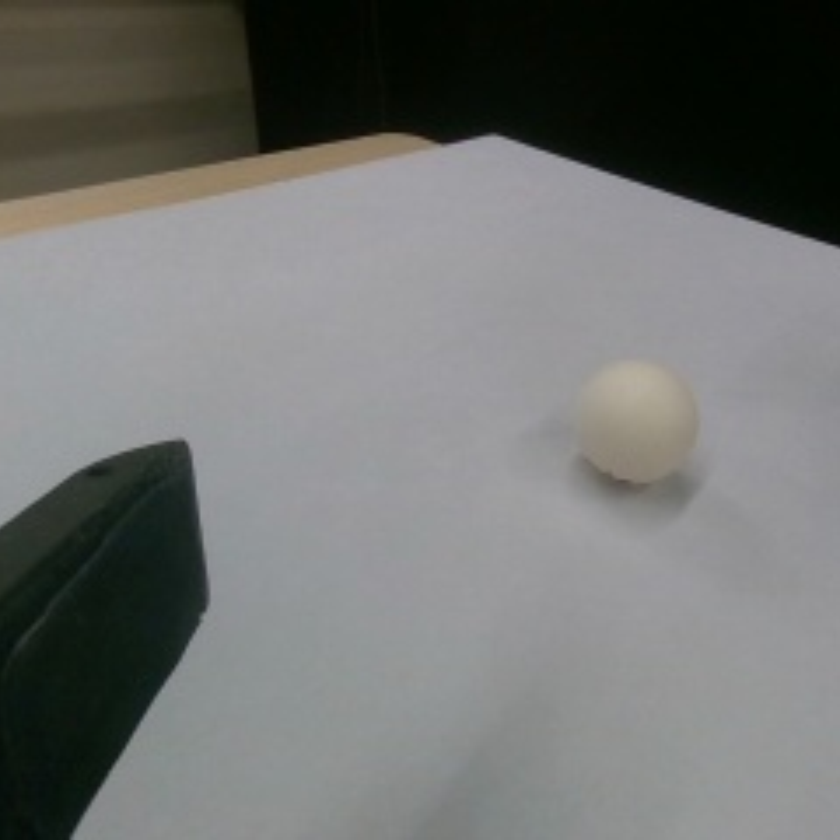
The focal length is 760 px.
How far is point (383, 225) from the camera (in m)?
0.41
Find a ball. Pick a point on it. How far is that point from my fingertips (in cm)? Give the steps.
Where the fingertips would meet: pixel (548, 470), depth: about 11.4 cm
Ball: pixel (638, 421), depth: about 23.1 cm
Forward = object depth - fingertip depth = 23.1 - 11.4 = 11.7 cm
Right of the fingertips: about 3.7 cm
Down from the fingertips: about -0.7 cm
Distance = sqrt(forward^2 + right^2 + down^2) = sqrt(11.7^2 + 3.7^2 + (-0.7)^2) = 12.3 cm
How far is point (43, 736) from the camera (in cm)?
6.1
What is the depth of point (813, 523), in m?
0.25
